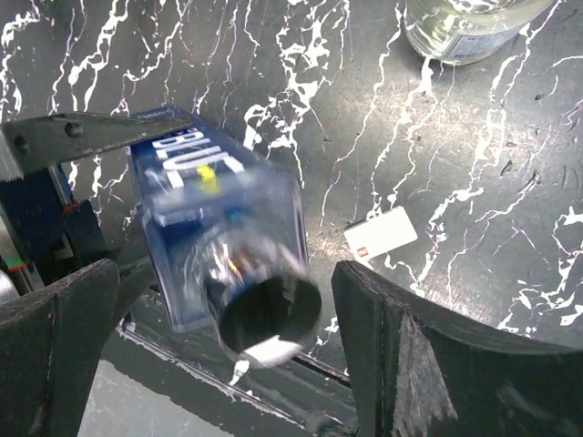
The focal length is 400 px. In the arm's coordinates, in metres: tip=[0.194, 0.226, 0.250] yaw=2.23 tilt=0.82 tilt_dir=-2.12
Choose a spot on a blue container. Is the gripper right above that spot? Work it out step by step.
Blue container: pixel (218, 199)
Going straight down, the gripper lands at: (326, 212)
Error right in the image ≈ -0.003 m
Error up in the image ≈ 0.027 m
Image right, in the arm's axes = (cos(yaw), sin(yaw)) = (cos(2.23), sin(2.23)) = (-0.612, 0.790)
Image up, in the arm's axes = (-sin(yaw), cos(yaw)) = (-0.790, -0.612)
Move = error right * image right + error up * image up = -0.003 * (-0.612, 0.790) + 0.027 * (-0.790, -0.612) = (-0.019, -0.019) m
New position = tip + move = (0.194, 0.226) + (-0.019, -0.019) = (0.175, 0.207) m
Length of the move = sqrt((-0.019)^2 + (-0.019)^2) = 0.027 m
Lined up (within 0.02 m)? 0.027 >= 0.02, so no
